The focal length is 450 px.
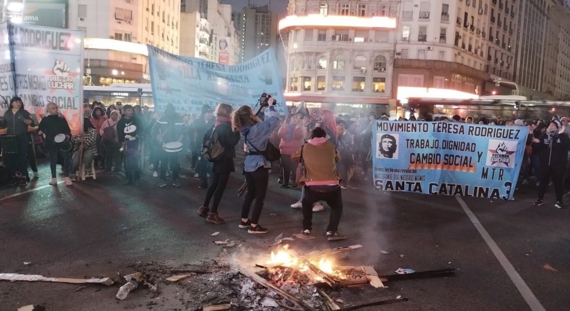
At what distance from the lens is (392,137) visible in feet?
36.3

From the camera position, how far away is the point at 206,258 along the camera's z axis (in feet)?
18.1

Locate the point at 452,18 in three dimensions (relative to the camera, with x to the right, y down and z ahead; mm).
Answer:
(22261, -18185, 59750)

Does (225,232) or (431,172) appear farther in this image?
(431,172)

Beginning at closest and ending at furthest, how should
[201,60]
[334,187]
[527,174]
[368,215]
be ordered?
[334,187], [368,215], [201,60], [527,174]

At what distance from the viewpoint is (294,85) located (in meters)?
62.2

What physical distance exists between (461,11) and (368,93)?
58.7 ft

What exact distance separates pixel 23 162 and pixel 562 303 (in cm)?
1016

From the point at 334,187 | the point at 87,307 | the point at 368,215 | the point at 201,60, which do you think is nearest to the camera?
the point at 87,307

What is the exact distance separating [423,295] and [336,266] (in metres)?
1.05

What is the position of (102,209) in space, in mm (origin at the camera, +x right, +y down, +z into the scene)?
(-3224, 948, 7914)

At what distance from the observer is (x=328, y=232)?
6.63 metres

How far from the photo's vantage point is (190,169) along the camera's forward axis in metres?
13.7

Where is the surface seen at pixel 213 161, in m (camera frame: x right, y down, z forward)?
(-1.12, 0.09, 7.06)

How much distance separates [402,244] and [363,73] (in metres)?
54.2

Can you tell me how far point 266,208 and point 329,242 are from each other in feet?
7.92

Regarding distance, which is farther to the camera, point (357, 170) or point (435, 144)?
point (357, 170)

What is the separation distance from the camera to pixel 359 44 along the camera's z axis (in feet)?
193

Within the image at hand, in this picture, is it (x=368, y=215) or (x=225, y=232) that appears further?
(x=368, y=215)

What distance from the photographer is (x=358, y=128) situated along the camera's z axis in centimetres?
1411

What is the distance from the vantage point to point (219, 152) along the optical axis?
23.0 feet

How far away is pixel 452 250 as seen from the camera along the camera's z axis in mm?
6312

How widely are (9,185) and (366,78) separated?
173ft
